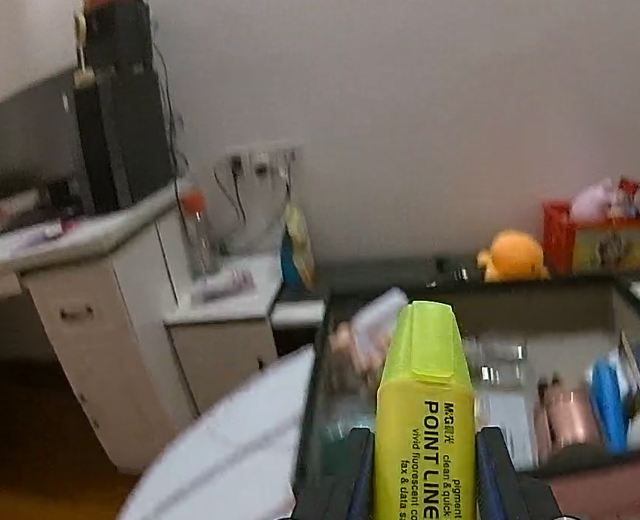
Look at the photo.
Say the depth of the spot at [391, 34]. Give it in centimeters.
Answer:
About 122.0 cm.
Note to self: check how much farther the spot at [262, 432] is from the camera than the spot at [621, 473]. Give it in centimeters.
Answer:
14.4 cm more distance.
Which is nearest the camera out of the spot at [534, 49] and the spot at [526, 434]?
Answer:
That would be the spot at [526, 434].
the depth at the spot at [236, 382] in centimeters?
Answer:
The camera is 124.1 cm from the spot at [236, 382].
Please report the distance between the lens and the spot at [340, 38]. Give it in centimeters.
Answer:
Close to 124.5 cm.
